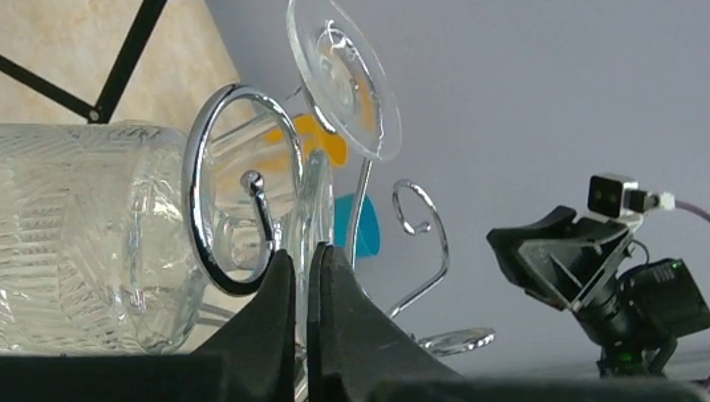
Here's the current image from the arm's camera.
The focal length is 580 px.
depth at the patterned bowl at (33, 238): 0.113 m
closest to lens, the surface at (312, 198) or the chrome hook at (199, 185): the chrome hook at (199, 185)
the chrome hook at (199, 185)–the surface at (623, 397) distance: 0.108 m
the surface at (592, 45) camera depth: 0.800 m
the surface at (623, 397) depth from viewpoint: 0.034 m
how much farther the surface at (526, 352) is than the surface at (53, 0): 0.540 m
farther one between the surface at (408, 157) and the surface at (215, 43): the surface at (408, 157)
